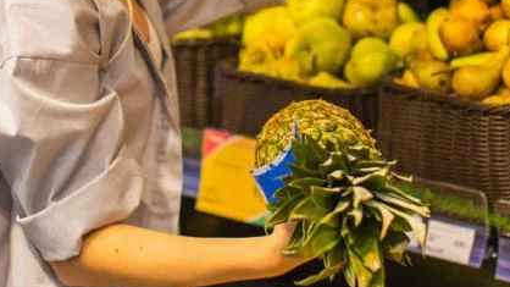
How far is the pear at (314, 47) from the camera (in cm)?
176.4
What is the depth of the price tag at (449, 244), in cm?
154.1
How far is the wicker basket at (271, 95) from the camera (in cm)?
176.9
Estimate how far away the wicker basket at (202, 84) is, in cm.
191.5
